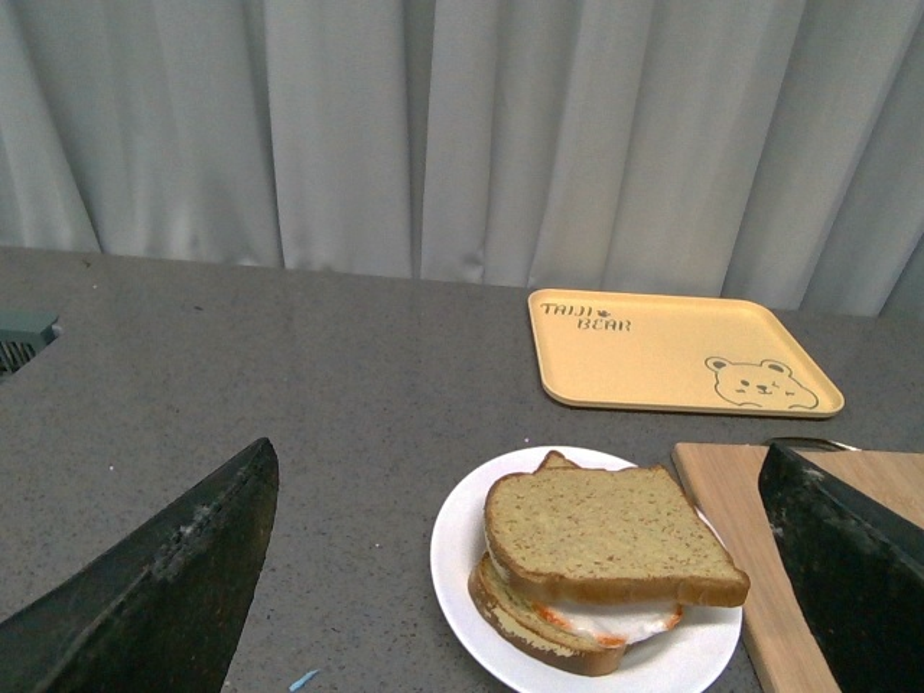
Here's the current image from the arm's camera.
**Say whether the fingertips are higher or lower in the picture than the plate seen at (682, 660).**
Higher.

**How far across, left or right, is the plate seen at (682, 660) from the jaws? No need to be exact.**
Right 12 cm.

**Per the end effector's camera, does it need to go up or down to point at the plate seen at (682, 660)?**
Down.

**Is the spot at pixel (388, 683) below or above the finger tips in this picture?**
Below.

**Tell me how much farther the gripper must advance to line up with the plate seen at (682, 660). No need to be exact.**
Approximately 12 cm.

